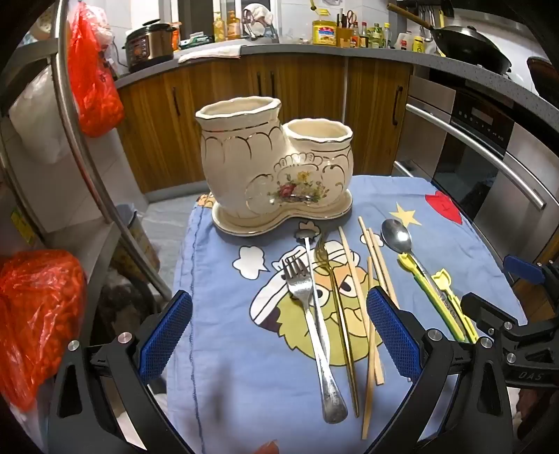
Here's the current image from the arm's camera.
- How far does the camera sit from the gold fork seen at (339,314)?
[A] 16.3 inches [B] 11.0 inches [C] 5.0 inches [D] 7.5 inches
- D
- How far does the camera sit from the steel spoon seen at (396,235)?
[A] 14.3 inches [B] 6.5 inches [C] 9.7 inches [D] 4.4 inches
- C
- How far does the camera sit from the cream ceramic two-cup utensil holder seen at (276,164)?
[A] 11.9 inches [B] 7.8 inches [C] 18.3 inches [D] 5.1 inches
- B
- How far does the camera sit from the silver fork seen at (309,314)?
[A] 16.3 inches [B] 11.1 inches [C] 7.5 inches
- C
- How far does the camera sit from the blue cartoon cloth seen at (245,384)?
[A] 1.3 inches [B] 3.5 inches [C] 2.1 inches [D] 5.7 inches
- D
